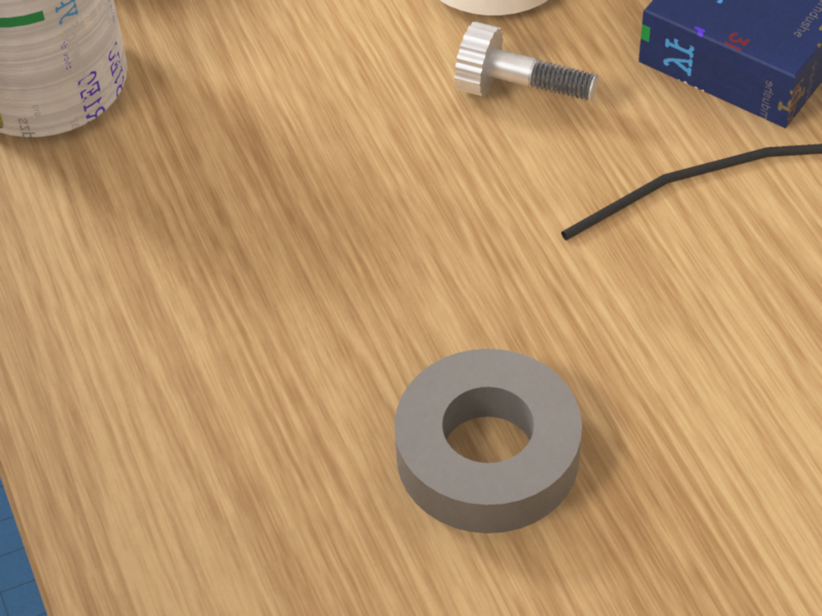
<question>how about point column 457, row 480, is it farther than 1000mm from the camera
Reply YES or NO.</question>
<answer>NO</answer>
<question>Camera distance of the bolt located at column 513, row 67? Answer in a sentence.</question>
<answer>In this image, the depth of the bolt located at column 513, row 67 is roughly 764mm.</answer>
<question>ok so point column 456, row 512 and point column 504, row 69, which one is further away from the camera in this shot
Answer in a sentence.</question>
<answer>Comparing how far point column 456, row 512 and point column 504, row 69 are from the camera, the farther is point column 504, row 69.</answer>
